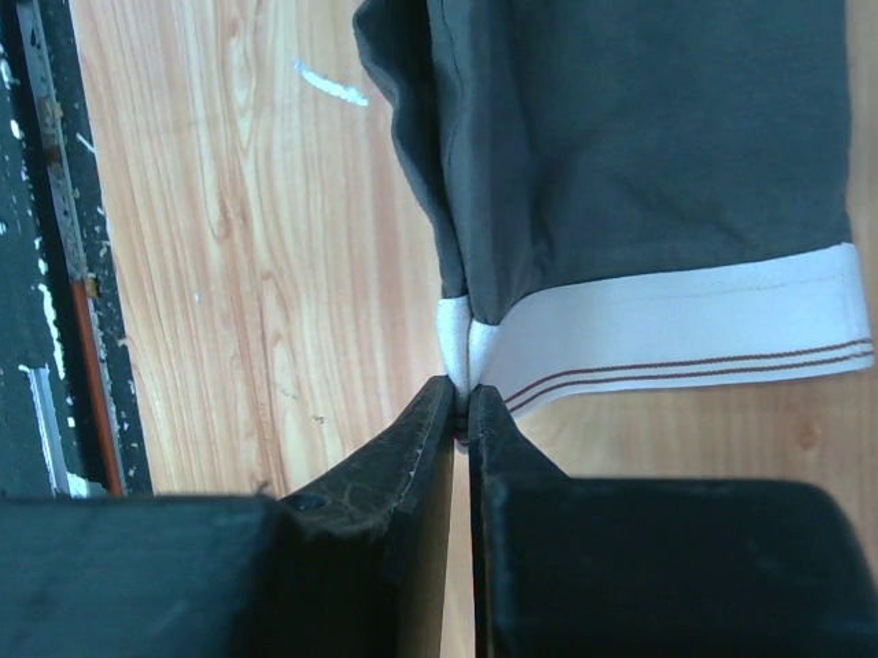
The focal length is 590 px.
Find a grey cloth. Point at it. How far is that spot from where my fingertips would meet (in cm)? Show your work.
Where the fingertips would meet: at (462, 397), depth ~ 14.9 cm
Grey cloth: at (619, 130), depth ~ 17.9 cm
Ahead = object depth - fingertip depth = 17.9 - 14.9 = 3.0 cm
Right of the fingertips ~ 4.7 cm
Down from the fingertips ~ -7.7 cm
Straight-line distance = sqrt(ahead**2 + right**2 + down**2) = sqrt(3.0**2 + 4.7**2 + (-7.7)**2) = 9.5 cm
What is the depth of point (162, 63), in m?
0.227
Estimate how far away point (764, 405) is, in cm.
18.7
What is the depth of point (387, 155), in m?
0.209
